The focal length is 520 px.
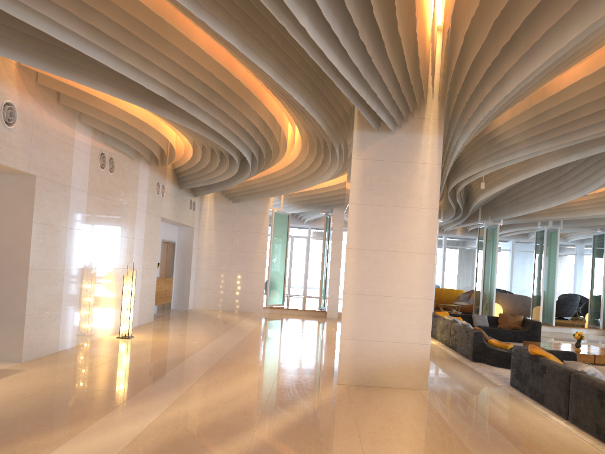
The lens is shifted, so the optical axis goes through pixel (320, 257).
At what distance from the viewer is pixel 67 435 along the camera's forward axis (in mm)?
4491

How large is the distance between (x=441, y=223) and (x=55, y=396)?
16.0 metres

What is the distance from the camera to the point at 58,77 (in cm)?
719

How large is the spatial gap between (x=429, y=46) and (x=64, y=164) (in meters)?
5.66

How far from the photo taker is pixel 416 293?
724 cm

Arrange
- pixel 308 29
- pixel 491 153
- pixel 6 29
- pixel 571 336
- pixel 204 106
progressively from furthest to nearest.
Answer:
pixel 571 336 → pixel 491 153 → pixel 204 106 → pixel 6 29 → pixel 308 29

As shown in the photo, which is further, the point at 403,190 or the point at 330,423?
the point at 403,190

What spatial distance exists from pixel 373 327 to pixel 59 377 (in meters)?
4.08

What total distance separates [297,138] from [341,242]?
6.03 m

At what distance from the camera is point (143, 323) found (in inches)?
483

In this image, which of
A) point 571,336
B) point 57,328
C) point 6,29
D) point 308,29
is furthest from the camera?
point 571,336

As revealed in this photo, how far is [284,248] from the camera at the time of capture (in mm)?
17877

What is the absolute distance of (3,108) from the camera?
21.3 ft

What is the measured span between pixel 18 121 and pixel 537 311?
15.8m

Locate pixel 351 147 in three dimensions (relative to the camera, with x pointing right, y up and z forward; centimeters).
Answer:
(45, 157, 750)

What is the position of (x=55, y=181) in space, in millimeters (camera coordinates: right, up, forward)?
(-3953, 1132, 7803)

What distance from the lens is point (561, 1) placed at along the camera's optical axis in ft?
13.0

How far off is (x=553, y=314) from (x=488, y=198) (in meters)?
5.26

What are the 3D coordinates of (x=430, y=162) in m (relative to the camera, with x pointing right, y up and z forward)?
(1.53, 1.31, 7.28)

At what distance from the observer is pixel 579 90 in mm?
6194

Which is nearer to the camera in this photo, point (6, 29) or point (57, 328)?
point (6, 29)

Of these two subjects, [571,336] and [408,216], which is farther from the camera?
[571,336]

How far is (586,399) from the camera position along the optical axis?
18.3 ft
